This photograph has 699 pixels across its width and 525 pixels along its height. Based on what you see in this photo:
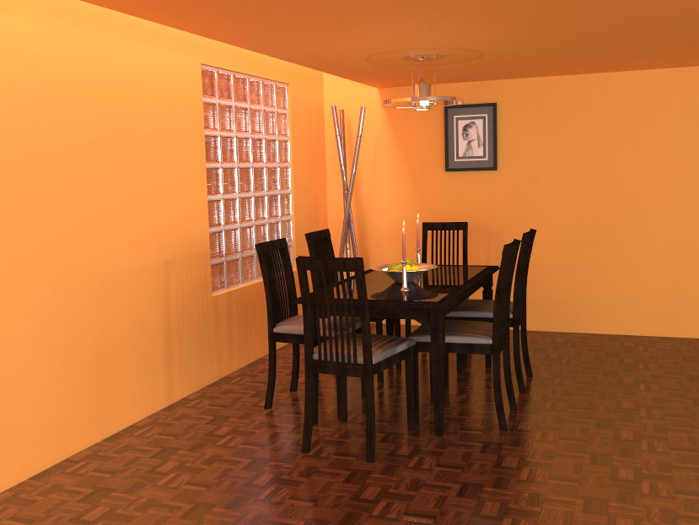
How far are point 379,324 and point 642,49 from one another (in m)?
1.98

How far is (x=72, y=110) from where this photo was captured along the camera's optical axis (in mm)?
3050

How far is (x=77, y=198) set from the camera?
121 inches

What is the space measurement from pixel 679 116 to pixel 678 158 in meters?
0.26

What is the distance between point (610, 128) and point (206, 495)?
3.51m

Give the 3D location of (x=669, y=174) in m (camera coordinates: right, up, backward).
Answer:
(2.04, 0.56, -4.73)

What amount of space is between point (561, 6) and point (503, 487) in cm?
177

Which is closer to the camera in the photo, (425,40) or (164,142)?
(425,40)

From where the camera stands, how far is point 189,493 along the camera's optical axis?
8.83 feet

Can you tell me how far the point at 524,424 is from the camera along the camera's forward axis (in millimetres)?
3284

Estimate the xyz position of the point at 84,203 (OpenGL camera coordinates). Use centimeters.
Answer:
(-110, 24, -313)

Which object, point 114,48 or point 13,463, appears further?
point 114,48

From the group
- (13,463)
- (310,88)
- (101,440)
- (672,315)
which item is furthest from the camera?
(310,88)

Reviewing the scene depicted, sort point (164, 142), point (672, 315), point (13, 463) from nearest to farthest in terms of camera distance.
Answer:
point (13, 463), point (164, 142), point (672, 315)

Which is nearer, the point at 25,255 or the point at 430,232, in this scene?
the point at 25,255

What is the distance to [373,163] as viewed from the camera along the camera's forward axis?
542 centimetres

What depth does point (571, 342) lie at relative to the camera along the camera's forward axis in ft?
15.7

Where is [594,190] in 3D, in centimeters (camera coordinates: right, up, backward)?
(162, 47, -490)

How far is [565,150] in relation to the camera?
194 inches

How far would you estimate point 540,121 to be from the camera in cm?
497

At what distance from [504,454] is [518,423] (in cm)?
38

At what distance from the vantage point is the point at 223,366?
4214 mm

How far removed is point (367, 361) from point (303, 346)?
2.04m
